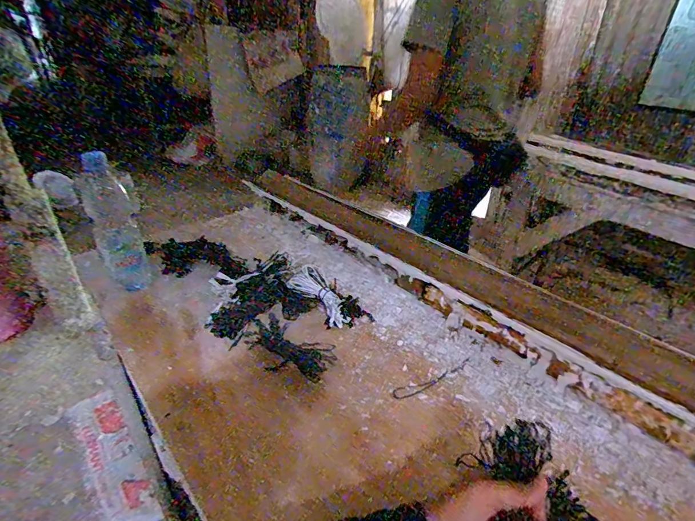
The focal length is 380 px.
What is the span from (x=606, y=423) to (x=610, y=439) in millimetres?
23

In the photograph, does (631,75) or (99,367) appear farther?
(631,75)

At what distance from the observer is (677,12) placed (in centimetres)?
168.8

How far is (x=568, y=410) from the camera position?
51.1cm

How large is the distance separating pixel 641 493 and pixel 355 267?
1.760 ft

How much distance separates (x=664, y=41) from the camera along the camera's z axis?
1.753 meters

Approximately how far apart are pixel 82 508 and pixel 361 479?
1.078 meters

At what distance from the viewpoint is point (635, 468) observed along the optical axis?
44.8 centimetres

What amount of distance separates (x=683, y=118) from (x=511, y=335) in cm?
195.6

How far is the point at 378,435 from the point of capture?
0.474m

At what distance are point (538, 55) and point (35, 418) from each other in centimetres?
199.9

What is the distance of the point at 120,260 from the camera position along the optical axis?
686 millimetres

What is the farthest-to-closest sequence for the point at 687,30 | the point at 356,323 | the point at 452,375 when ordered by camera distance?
1. the point at 687,30
2. the point at 356,323
3. the point at 452,375

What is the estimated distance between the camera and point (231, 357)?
1.866ft

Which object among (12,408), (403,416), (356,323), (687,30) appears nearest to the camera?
(403,416)

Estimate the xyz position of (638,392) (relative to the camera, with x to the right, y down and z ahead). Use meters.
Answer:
(0.367, 0.166, 0.484)

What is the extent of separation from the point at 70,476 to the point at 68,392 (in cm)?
40.8

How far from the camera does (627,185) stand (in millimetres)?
1207

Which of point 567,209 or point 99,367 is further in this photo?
point 99,367

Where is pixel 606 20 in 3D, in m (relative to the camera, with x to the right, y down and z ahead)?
(1.254, -1.162, 1.859)

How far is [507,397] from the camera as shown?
529mm

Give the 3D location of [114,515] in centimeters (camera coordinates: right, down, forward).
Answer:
(-64.6, 70.8, 106.5)

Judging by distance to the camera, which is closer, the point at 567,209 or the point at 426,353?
the point at 426,353
